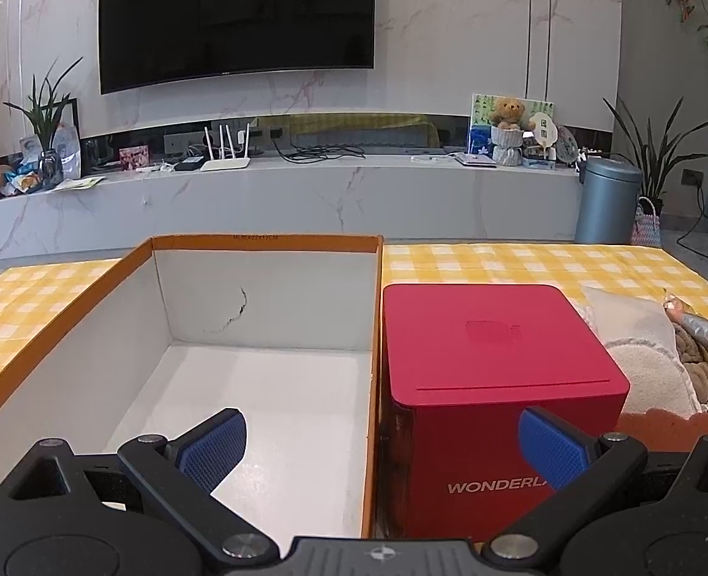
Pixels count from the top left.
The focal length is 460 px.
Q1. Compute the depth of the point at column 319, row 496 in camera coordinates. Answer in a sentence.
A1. The z-distance from the camera to the point at column 319, row 496 is 27.1 centimetres.

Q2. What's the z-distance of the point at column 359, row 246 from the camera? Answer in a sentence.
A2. The range from the camera to the point at column 359, row 246 is 37.6 centimetres.

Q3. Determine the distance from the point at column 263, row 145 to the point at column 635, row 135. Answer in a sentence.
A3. The point at column 263, row 145 and the point at column 635, row 135 sit about 176.9 centimetres from each other.

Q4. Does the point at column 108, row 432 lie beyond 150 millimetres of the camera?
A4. Yes.

